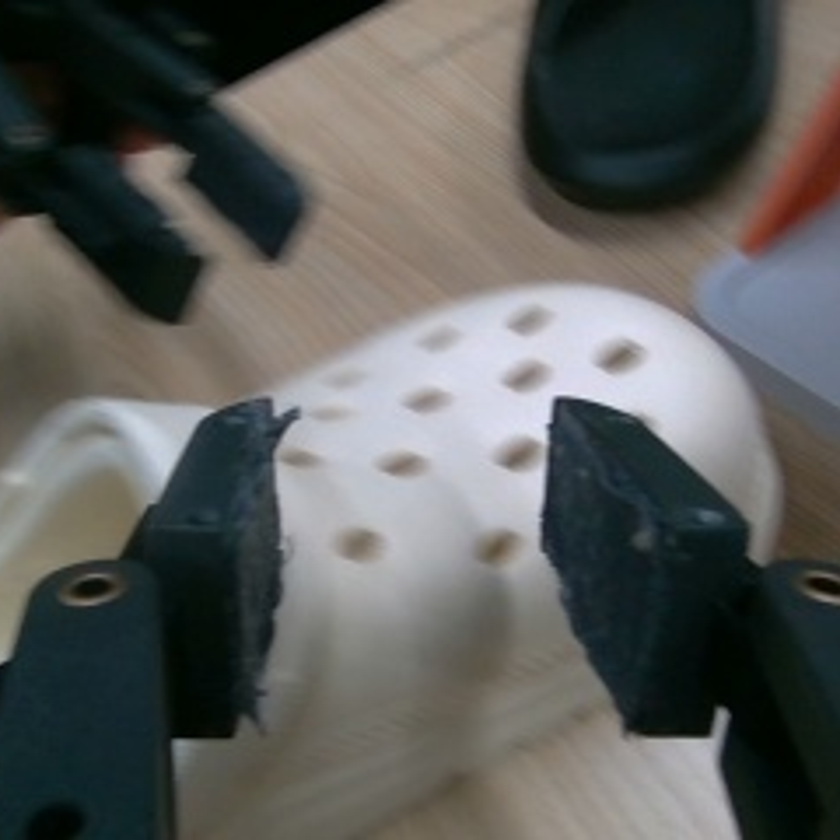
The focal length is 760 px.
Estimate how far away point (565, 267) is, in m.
0.270
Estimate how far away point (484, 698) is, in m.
0.155
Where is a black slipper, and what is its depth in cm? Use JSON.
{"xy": [649, 71], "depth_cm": 28.4}
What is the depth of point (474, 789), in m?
0.176
